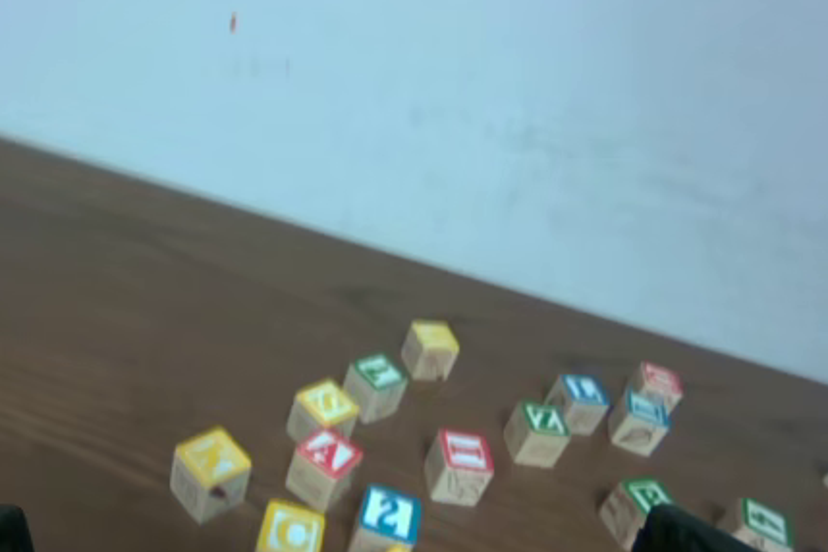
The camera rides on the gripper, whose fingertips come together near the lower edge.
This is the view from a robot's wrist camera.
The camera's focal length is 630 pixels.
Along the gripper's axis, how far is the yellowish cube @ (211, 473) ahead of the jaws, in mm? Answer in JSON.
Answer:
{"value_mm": 180}
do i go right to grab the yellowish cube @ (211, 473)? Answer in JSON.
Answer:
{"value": false}
